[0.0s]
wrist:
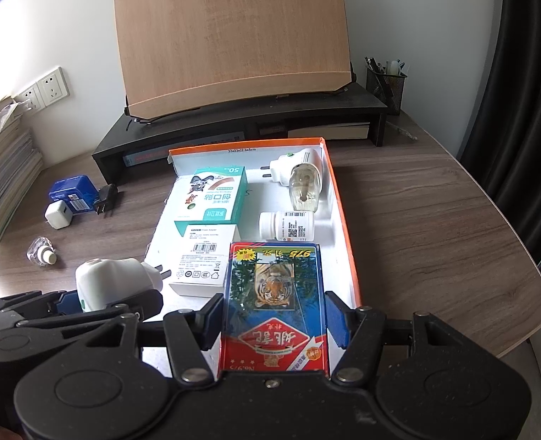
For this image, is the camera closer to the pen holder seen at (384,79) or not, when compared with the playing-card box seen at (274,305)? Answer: Nope.
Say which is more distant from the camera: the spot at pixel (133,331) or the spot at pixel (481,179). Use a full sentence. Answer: Seen from the camera, of the spot at pixel (133,331) and the spot at pixel (481,179) the further one is the spot at pixel (481,179).
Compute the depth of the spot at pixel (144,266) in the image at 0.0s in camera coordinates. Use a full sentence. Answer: The range from the camera to the spot at pixel (144,266) in the image at 0.0s is 17.8 centimeters.
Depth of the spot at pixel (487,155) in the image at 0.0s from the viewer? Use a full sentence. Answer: The z-distance from the camera to the spot at pixel (487,155) in the image at 0.0s is 58.4 centimeters.
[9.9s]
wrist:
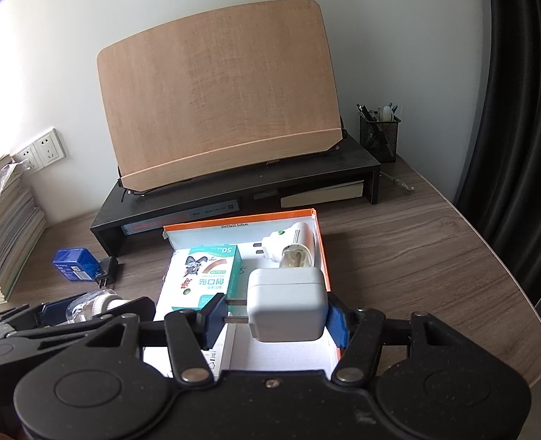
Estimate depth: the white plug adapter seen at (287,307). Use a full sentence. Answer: The depth of the white plug adapter seen at (287,307) is 10.9 centimeters.
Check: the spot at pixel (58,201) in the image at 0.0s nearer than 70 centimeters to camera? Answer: Yep.
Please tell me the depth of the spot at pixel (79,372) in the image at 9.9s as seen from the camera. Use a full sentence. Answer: In camera coordinates, the spot at pixel (79,372) in the image at 9.9s has a depth of 4.5 centimeters.
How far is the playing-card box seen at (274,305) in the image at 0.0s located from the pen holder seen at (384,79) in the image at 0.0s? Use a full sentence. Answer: Measured point to point, the playing-card box seen at (274,305) in the image at 0.0s and the pen holder seen at (384,79) in the image at 0.0s are 52.9 centimeters apart.
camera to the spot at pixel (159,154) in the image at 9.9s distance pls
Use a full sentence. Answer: The image puts the spot at pixel (159,154) in the image at 9.9s at a depth of 40.6 centimeters.
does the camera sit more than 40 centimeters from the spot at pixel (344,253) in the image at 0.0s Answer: Nope.
